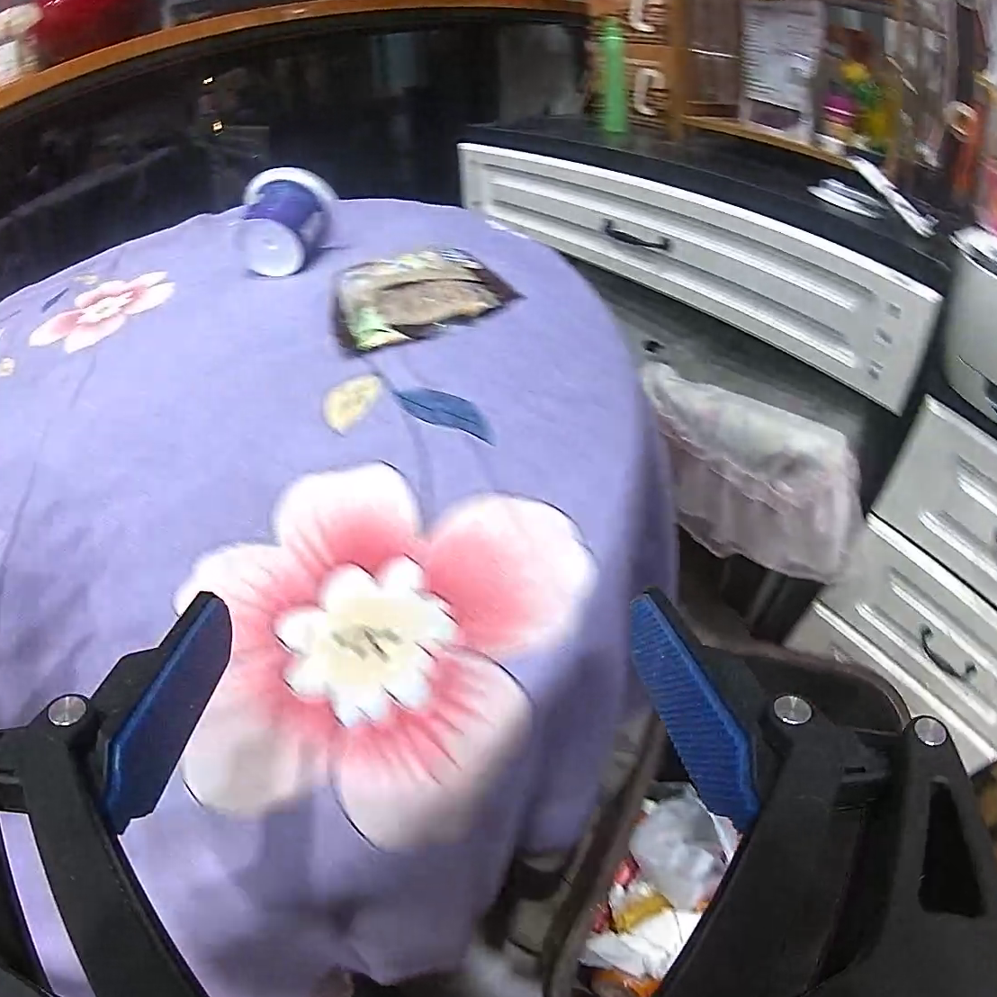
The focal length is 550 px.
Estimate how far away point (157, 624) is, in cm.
19.2
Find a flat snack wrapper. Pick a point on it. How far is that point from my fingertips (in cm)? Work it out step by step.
Where the fingertips would meet: pixel (433, 598), depth: about 12.9 cm
Flat snack wrapper: pixel (419, 297), depth: about 34.9 cm
Ahead = object depth - fingertip depth = 34.9 - 12.9 = 22.0 cm
Right of the fingertips: about -0.7 cm
Down from the fingertips: about -13.2 cm
Total distance = sqrt(ahead^2 + right^2 + down^2) = sqrt(22.0^2 + (-0.7)^2 + (-13.2)^2) = 25.7 cm
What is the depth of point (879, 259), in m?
0.396
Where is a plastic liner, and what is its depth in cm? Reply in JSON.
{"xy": [752, 468], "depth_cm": 60.6}
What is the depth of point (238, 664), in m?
0.179
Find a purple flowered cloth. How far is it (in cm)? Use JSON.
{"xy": [113, 495], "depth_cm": 25.4}
